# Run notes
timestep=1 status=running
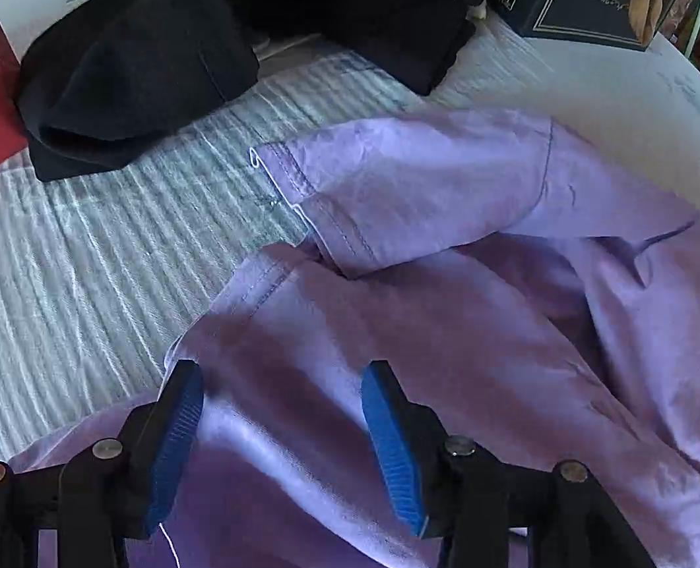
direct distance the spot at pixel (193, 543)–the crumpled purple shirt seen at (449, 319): 0.13 m
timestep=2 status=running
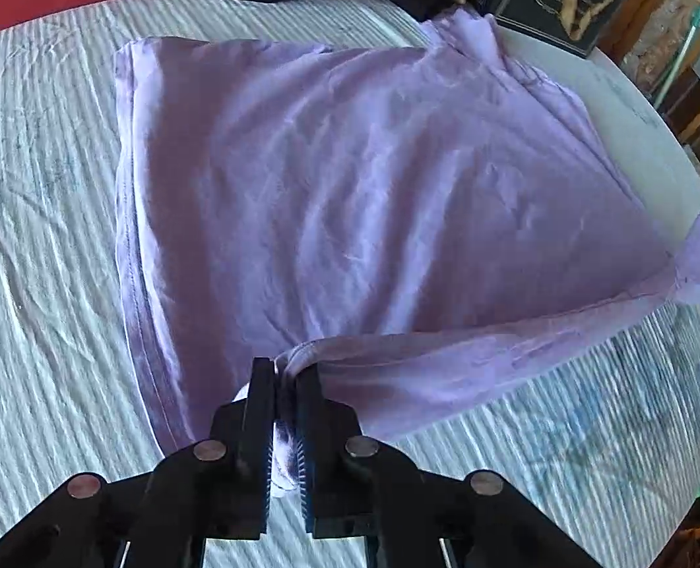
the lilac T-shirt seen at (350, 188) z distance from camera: 0.25 m
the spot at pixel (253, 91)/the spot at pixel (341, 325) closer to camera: the spot at pixel (341, 325)
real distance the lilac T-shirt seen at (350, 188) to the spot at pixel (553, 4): 0.54 m
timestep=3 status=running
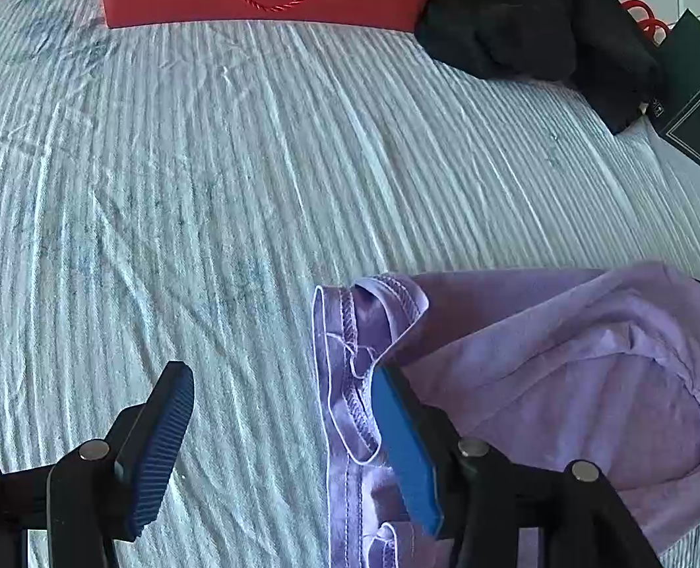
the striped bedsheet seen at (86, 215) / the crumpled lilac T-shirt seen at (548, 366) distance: 0.26 m
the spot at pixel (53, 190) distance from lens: 0.18 m
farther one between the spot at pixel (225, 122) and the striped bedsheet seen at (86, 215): the spot at pixel (225, 122)
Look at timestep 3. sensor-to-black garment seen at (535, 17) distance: 0.28 m
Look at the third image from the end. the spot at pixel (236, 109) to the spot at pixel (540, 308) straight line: 0.19 m
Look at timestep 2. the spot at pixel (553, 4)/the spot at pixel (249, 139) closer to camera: the spot at pixel (249, 139)
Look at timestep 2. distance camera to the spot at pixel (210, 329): 0.19 m
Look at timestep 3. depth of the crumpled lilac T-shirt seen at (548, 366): 0.21 m
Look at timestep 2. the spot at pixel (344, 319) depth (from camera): 0.21 m
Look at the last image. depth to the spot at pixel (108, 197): 0.18 m
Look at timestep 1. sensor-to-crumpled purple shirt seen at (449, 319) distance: 0.16 m
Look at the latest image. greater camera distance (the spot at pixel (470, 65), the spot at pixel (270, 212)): the spot at pixel (470, 65)
